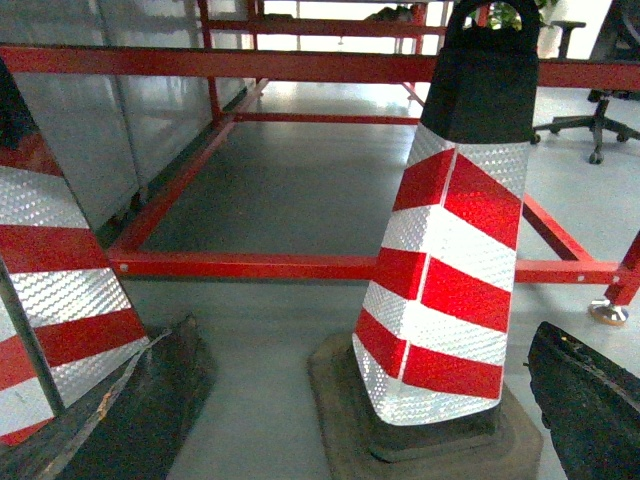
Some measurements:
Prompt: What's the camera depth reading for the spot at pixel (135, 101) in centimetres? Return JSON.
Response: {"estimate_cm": 128.1}

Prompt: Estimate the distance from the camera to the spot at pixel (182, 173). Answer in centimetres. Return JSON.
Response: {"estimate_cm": 135.7}

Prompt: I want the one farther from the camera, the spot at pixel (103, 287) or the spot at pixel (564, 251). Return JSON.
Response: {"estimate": "spot at pixel (564, 251)"}

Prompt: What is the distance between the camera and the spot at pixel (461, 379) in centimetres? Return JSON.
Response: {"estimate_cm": 59.7}

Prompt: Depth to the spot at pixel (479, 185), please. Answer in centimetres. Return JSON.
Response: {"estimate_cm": 47.1}

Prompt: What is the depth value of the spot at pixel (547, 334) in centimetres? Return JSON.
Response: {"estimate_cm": 9.9}

